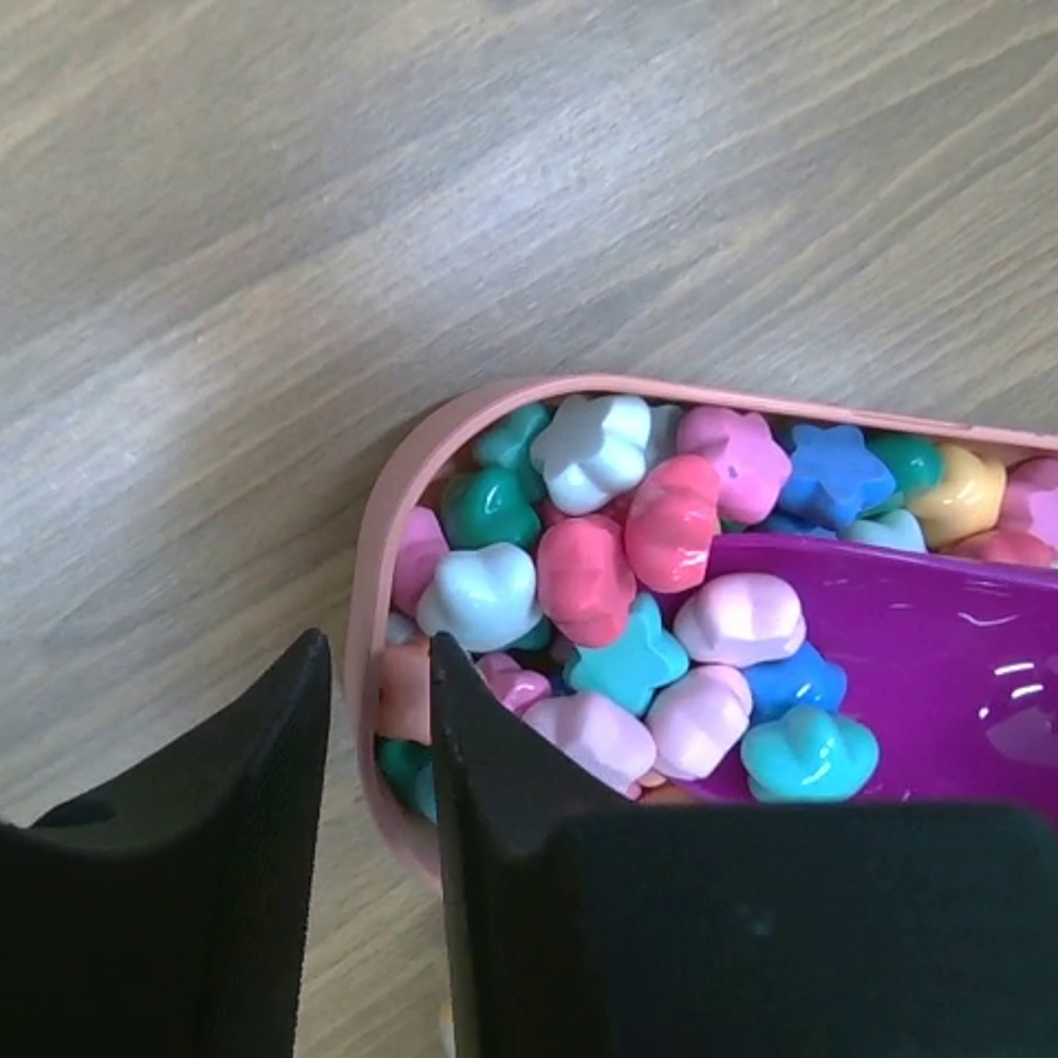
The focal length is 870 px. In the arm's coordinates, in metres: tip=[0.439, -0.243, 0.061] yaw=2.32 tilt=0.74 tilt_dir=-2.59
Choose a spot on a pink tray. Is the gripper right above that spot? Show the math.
Pink tray: pixel (466, 417)
Spot straight below the gripper: (374, 648)
Error right in the picture ≈ 0.018 m
Error up in the picture ≈ 0.040 m
Picture right, in the arm's axes = (cos(yaw), sin(yaw)) = (cos(2.32), sin(2.32)) = (-0.681, 0.732)
Picture up, in the arm's axes = (-sin(yaw), cos(yaw)) = (-0.732, -0.681)
Move = error right × picture right + error up × picture up = 0.018 × (-0.681, 0.732) + 0.040 × (-0.732, -0.681) = (-0.042, -0.014) m
New position = tip + move = (0.439, -0.243) + (-0.042, -0.014) = (0.397, -0.257) m
Distance to move = √((-0.042)² + (-0.014)²) = 0.044 m
Lined up (within 0.02 m)? 0.044 ≥ 0.02, so no
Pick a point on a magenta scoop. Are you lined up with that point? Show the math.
Magenta scoop: pixel (975, 662)
Spot straight below the gripper: (374, 648)
Error right in the picture ≈ 0.114 m
Error up in the picture ≈ -0.006 m
Picture right, in the arm's axes = (cos(yaw), sin(yaw)) = (cos(2.32), sin(2.32)) = (-0.681, 0.732)
Picture up, in the arm's axes = (-sin(yaw), cos(yaw)) = (-0.732, -0.681)
Move = error right × picture right + error up × picture up = 0.114 × (-0.681, 0.732) + (-0.006) × (-0.732, -0.681) = (-0.073, 0.088) m
New position = tip + move = (0.439, -0.243) + (-0.073, 0.088) = (0.366, -0.155) m
Distance to move = √((-0.073)² + 0.088²) = 0.114 m
Lined up (within 0.02 m)? 0.114 ≥ 0.02, so no
